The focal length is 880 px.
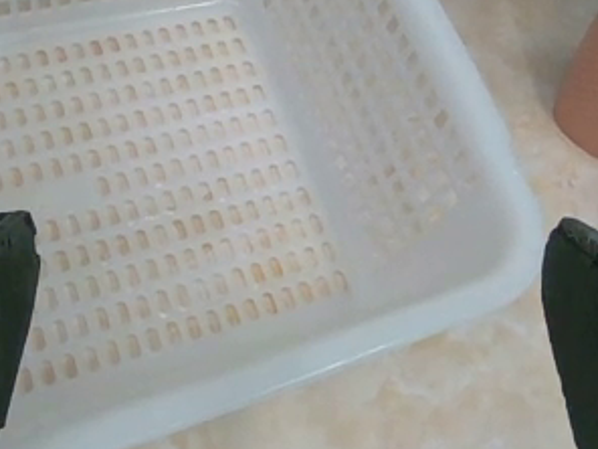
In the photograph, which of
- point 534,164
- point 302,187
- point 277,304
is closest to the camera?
point 277,304

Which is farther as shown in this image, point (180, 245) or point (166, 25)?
point (166, 25)

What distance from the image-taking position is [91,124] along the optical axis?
0.433 meters

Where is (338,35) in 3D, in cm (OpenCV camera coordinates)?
(1.9, -9.3, 42.0)

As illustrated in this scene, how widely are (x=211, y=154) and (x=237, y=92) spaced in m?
0.041

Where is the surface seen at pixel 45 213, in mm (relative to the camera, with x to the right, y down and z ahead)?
(-119, -6, 408)

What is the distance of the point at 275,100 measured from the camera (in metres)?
0.463

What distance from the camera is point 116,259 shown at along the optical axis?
0.407m

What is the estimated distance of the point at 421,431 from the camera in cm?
41.4

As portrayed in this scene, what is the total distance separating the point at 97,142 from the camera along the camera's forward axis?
430 mm

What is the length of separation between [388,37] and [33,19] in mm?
184

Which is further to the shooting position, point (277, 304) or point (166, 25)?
point (166, 25)

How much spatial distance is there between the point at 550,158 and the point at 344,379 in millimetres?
184

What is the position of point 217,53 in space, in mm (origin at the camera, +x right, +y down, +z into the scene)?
(-45, -93, 468)

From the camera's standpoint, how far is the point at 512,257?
1.119ft

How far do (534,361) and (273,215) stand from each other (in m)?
0.148

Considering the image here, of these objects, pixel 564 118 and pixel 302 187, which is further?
pixel 564 118

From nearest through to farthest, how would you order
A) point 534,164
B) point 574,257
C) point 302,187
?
point 574,257 → point 302,187 → point 534,164

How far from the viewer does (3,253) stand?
13.3cm

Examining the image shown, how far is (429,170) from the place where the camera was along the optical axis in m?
0.384

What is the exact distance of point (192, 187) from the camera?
0.432 metres

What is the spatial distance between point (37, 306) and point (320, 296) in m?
0.131

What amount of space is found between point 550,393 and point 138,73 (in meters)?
0.262
